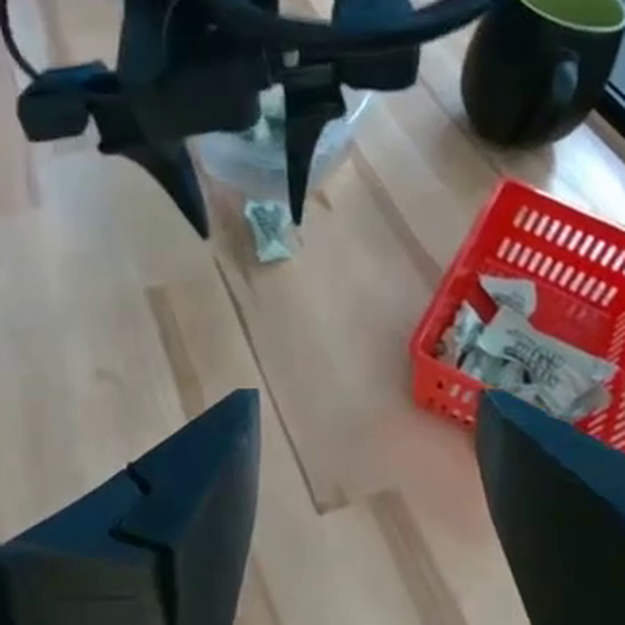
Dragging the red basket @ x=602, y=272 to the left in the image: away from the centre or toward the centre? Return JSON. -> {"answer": "toward the centre"}
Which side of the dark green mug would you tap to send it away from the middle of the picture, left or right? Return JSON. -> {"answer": "left"}
